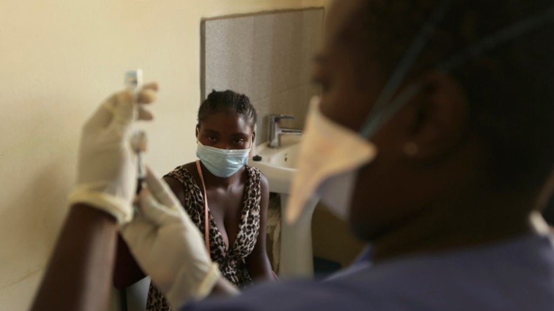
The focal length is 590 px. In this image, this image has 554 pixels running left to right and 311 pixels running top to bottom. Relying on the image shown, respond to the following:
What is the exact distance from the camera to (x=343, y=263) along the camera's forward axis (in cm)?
278

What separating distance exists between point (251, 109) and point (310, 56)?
1128 millimetres

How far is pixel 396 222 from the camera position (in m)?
0.57

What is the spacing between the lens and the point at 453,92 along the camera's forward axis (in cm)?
51

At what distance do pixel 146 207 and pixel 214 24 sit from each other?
133 centimetres

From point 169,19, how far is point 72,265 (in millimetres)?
1363

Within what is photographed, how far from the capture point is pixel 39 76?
4.95 ft

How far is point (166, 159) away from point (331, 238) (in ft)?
3.42

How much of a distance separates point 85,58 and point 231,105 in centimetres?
46

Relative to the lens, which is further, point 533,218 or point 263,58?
point 263,58

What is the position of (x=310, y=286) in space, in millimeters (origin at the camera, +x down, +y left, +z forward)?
(114, -29, 512)

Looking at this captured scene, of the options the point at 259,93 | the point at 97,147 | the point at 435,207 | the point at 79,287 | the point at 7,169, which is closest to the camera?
the point at 435,207

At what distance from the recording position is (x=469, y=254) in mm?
518

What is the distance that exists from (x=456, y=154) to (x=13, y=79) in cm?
124

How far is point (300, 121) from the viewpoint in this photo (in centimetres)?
296

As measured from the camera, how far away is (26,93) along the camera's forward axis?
1483 mm

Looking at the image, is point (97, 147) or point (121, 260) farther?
point (121, 260)

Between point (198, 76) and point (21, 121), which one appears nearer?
point (21, 121)

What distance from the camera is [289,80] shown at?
9.00 feet

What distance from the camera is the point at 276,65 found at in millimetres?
2603

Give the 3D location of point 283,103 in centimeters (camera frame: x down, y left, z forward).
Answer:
(-24, -3, 272)

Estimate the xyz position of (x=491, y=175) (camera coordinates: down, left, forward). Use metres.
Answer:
(0.02, -0.19, 0.52)

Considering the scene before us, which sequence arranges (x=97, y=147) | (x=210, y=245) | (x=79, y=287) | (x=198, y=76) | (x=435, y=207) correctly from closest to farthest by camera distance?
(x=435, y=207)
(x=79, y=287)
(x=97, y=147)
(x=210, y=245)
(x=198, y=76)
